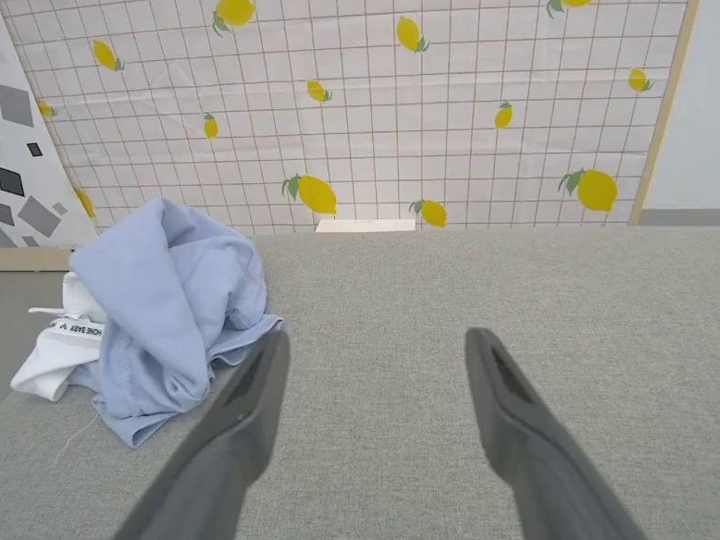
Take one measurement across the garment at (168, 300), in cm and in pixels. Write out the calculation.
True size ≈ 16.6 cm
Endpoints: (72, 382), (244, 236)
Apparent size = √((244 - 72)² + (382 - 236)²) = 226 px
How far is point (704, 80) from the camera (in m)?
0.941
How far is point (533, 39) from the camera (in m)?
0.781
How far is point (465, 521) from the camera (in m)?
0.223
